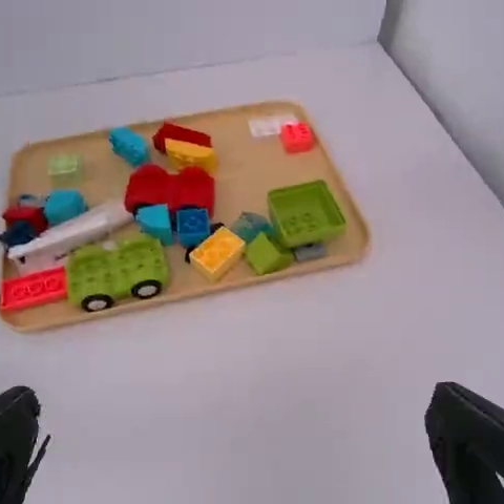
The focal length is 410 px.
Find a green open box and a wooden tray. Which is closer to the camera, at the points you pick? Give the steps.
Green open box: pixel (307, 215), depth ≈ 42.8 cm
Wooden tray: pixel (252, 113), depth ≈ 55.7 cm
Compare the depths: 42.8 < 55.7
Closer to the camera: green open box
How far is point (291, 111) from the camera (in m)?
0.556
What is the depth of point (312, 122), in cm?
53.4
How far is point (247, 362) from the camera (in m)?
0.368
